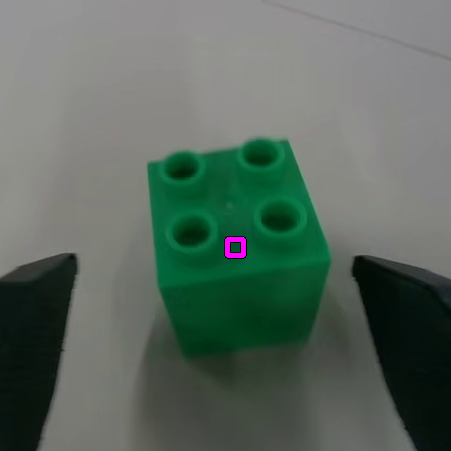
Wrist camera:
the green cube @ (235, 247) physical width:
0.033 m
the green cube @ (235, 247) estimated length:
0.048 m
